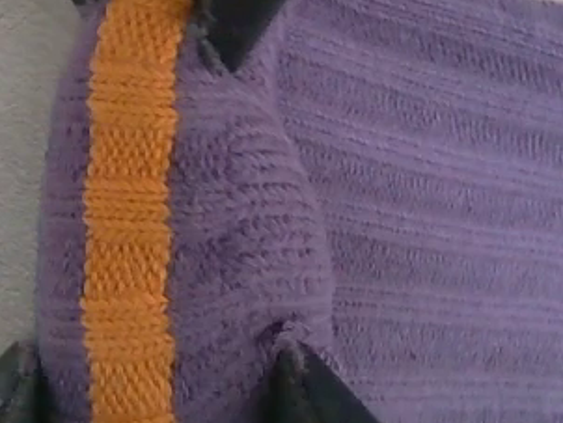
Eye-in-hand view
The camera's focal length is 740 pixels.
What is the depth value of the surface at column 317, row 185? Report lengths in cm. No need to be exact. Roughly 12 cm from the viewpoint.
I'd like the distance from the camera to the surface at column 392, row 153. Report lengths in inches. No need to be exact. 5 in, roughly.
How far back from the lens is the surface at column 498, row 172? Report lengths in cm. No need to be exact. It's 14 cm away.
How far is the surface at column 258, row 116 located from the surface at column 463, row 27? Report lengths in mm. 60 mm
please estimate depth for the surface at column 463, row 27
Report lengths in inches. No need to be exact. The surface at column 463, row 27 sits about 5 in away.
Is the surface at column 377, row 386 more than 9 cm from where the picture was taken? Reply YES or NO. YES.
